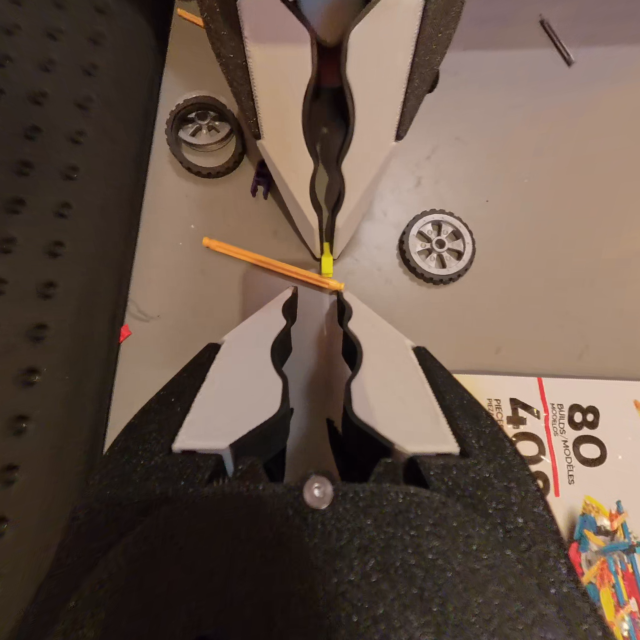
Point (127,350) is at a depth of 0.15 m.
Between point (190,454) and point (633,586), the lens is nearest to point (190,454).
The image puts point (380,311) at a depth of 0.16 m.
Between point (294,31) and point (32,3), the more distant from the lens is point (32,3).
